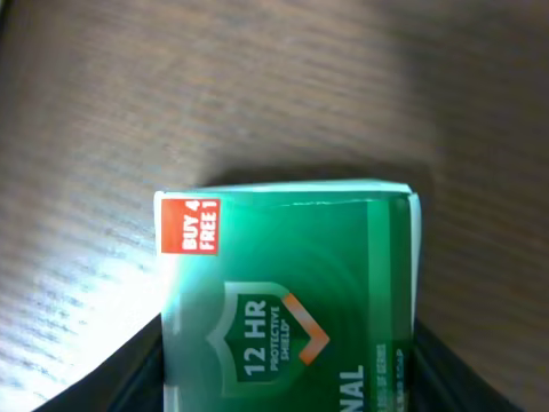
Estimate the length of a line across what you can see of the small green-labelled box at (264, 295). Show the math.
Physical size ~ 4.7 cm
Edges: (168, 295), (414, 295)
Size in the image = 414 - 168 = 246 px
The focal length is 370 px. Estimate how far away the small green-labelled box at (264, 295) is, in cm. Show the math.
Distance from the camera = focal length * physical size / size in the image = 370 * 4.7 / 246 = 7.1 cm
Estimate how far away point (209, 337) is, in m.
0.07
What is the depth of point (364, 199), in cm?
7.1
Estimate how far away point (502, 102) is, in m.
0.10
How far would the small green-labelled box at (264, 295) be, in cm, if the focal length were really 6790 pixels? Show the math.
Distance from the camera = focal length * physical size / size in the image = 6790 * 4.7 / 246 = 129.7 cm
